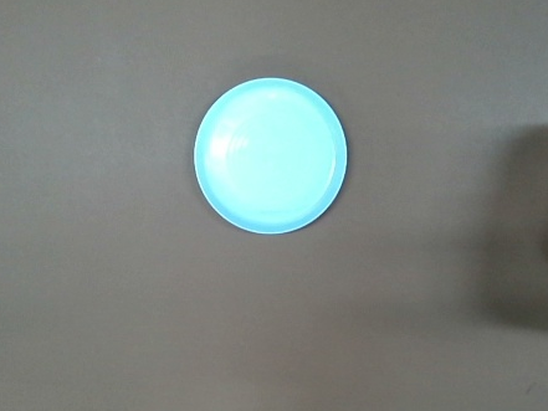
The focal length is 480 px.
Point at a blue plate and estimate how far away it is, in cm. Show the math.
Pixel: (270, 144)
Endpoints: (270, 78), (270, 232)
Span in pixels = 232 - 78 = 154 px
Real span ≈ 18.5 cm
Depth = focal length · real span / span in pixels = 480 · 18.5 / 154 = 57.7 cm
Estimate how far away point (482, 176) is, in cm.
59.5
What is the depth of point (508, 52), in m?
0.567
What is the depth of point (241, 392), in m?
0.663
